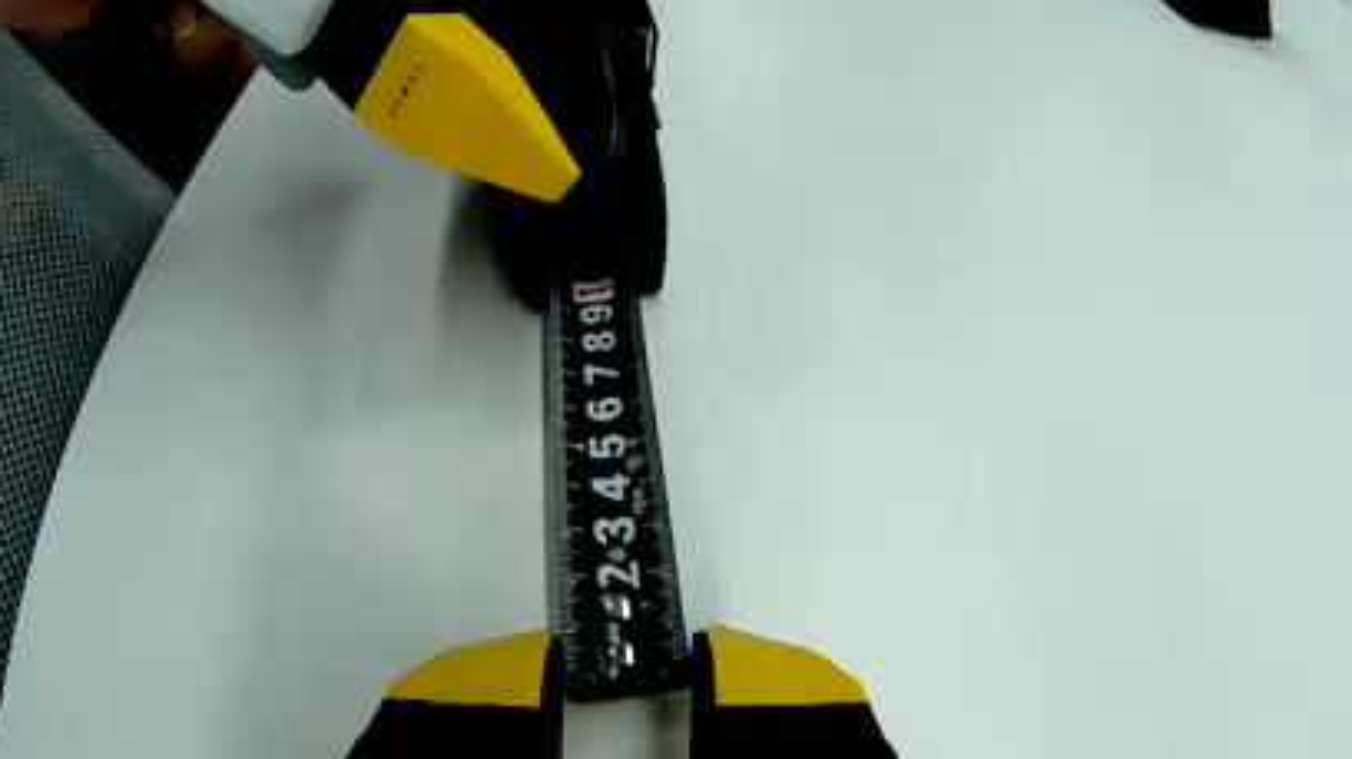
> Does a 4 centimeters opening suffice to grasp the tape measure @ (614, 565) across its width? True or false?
true
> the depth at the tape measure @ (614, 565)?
Somewhere near 12.6 centimeters.
